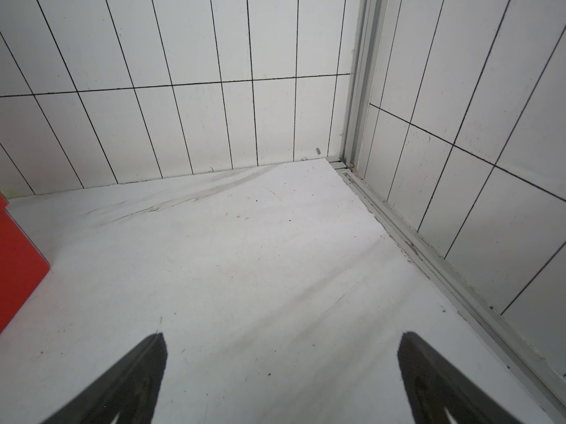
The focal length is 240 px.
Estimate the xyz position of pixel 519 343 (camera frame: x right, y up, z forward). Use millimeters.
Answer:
(232, -121, 235)

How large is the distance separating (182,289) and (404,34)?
41.9 centimetres

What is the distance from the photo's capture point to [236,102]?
414 mm

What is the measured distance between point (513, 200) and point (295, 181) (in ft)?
0.929

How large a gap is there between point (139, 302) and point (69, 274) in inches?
3.99

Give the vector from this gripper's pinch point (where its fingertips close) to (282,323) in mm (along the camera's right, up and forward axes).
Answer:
(-1, -45, 123)

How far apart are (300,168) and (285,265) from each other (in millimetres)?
237

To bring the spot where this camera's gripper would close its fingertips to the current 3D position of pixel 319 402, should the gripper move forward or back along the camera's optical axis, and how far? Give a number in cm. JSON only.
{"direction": "forward", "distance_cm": 7.6}

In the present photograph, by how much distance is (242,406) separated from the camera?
0.170m

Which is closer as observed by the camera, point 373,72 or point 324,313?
point 324,313

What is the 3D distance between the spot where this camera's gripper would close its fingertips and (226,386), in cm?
11.9

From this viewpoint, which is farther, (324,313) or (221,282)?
(221,282)

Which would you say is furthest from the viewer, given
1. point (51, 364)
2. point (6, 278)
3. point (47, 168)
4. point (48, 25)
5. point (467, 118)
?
point (47, 168)

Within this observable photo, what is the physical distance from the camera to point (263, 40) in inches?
14.85

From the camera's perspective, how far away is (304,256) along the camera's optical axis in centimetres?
28.4

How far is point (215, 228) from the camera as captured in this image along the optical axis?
0.324 m

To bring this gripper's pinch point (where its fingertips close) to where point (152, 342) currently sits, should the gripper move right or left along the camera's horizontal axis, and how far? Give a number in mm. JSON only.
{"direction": "left", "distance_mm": 49}

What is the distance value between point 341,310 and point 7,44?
518mm

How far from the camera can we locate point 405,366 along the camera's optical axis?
91 millimetres

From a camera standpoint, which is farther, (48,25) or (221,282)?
(48,25)

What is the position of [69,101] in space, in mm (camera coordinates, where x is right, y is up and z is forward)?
(-323, 156, 355)

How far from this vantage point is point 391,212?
1.310ft

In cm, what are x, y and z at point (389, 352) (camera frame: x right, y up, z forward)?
(8.8, -10.9, 19.9)

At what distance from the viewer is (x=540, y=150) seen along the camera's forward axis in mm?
208

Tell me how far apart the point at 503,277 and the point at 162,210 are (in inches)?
17.03

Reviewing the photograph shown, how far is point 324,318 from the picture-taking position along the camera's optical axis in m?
0.222

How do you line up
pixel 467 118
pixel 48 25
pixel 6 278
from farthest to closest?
pixel 48 25
pixel 467 118
pixel 6 278
